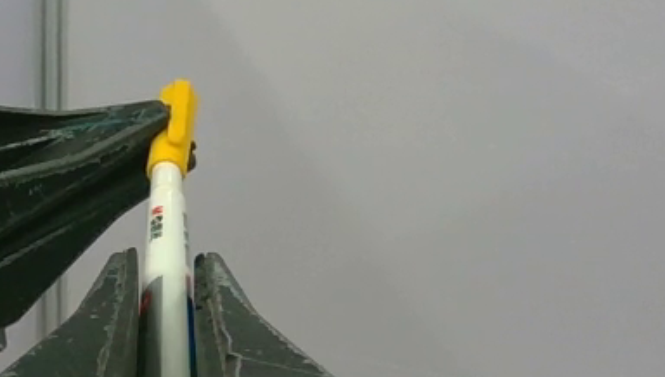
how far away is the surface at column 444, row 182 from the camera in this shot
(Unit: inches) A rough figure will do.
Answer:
around 30 in
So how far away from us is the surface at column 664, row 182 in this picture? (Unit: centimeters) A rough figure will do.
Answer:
around 70 cm
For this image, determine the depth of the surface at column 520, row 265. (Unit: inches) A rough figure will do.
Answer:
around 29 in
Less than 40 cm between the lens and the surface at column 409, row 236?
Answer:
nope
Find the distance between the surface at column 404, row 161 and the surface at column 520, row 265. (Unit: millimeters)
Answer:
around 146 mm
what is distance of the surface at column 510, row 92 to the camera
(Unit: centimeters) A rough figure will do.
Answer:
around 74 cm
